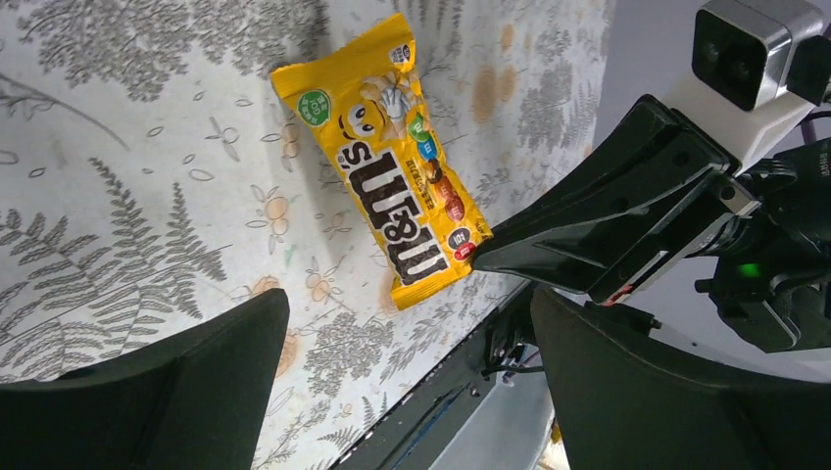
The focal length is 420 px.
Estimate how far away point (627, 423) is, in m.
0.083
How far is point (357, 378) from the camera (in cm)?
29.4
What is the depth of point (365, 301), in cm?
28.1
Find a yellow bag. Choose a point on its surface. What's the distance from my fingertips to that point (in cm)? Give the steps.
Where the fingertips would meet: at (411, 292), depth ~ 14.9 cm
Yellow bag: at (350, 92), depth ~ 17.9 cm
Forward = object depth - fingertip depth = 17.9 - 14.9 = 3.0 cm
Right of the fingertips ~ -2.6 cm
Down from the fingertips ~ -8.1 cm
Total distance = sqrt(forward**2 + right**2 + down**2) = sqrt(3.0**2 + (-2.6)**2 + (-8.1)**2) = 9.0 cm
